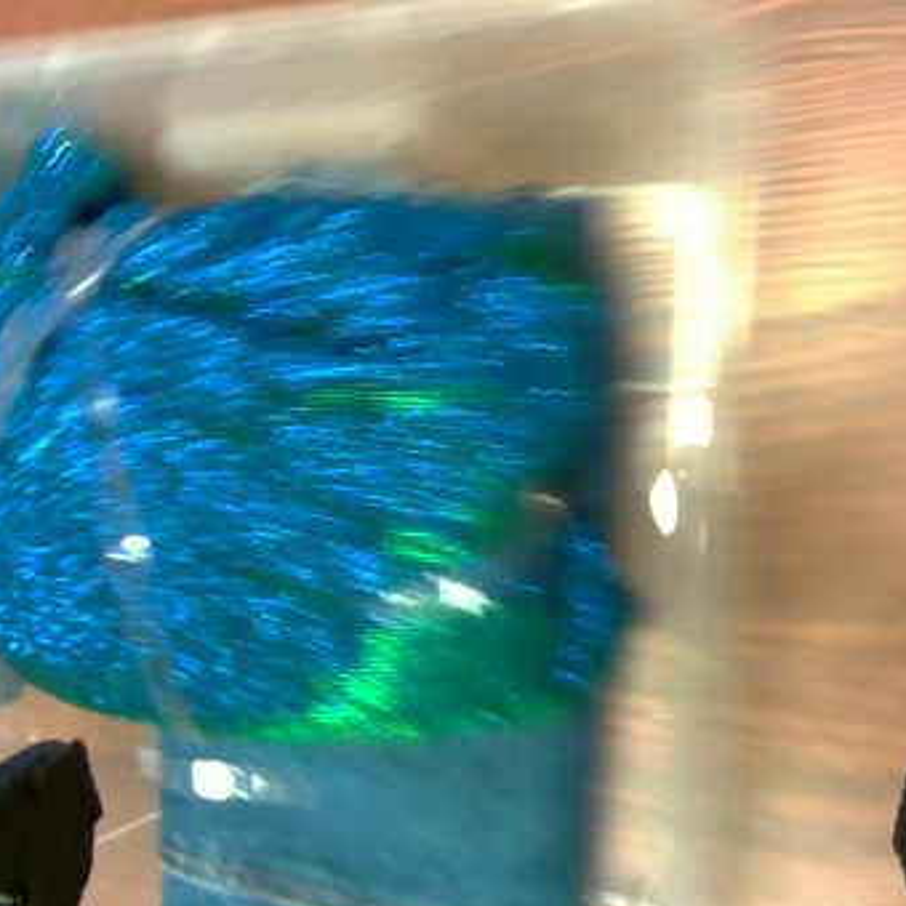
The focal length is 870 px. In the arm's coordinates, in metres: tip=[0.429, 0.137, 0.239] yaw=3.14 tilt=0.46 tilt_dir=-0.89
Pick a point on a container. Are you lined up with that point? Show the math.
Container: at (576, 97)
Going straight down, the gripper lands at: (692, 523)
Gap right in the picture ≈ -0.041 m
Gap up in the picture ≈ 0.153 m
Picture right, in the arm's axes = (cos(yaw), sin(yaw)) = (cos(3.14), sin(3.14)) = (-1.000, 0.002)
Picture up, in the arm's axes = (-sin(yaw), cos(yaw)) = (-0.002, -1.000)
Move = gap right × picture right + gap up × picture up = -0.041 × (-1.000, 0.002) + 0.153 × (-0.002, -1.000) = (0.041, -0.153) m
New position = tip + move = (0.429, 0.137) + (0.041, -0.153) = (0.470, -0.016) m
Distance to move = √(0.041² + (-0.153)²) = 0.158 m
Lined up (within 0.02 m)? 0.158 ≥ 0.02, so no
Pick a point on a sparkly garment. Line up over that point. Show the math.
Sparkly garment: at (270, 385)
Going straight down, the gripper lands at: (692, 523)
Gap right in the picture ≈ -0.091 m
Gap up in the picture ≈ 0.048 m
Picture right, in the arm's axes = (cos(yaw), sin(yaw)) = (cos(3.14), sin(3.14)) = (-1.000, 0.002)
Picture up, in the arm's axes = (-sin(yaw), cos(yaw)) = (-0.002, -1.000)
Move = gap right × picture right + gap up × picture up = -0.091 × (-1.000, 0.002) + 0.048 × (-0.002, -1.000) = (0.091, -0.048) m
New position = tip + move = (0.429, 0.137) + (0.091, -0.048) = (0.520, 0.089) m
Distance to move = √(0.091² + (-0.048)²) = 0.103 m
Lined up to begin with (within 0.02 m)? 0.103 ≥ 0.02, so no
